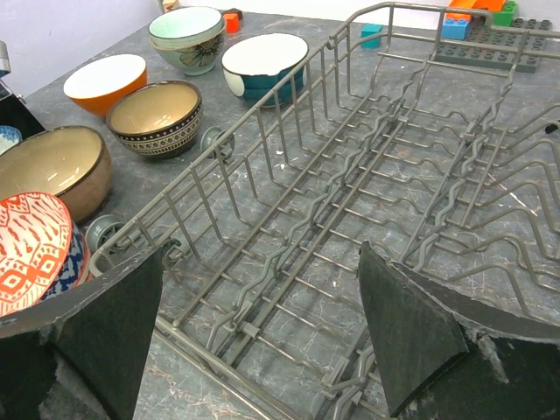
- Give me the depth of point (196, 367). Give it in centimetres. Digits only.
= 25.7
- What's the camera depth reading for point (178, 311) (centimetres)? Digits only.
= 31.2
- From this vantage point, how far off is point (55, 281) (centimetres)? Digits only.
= 24.7
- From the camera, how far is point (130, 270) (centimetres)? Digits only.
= 11.2
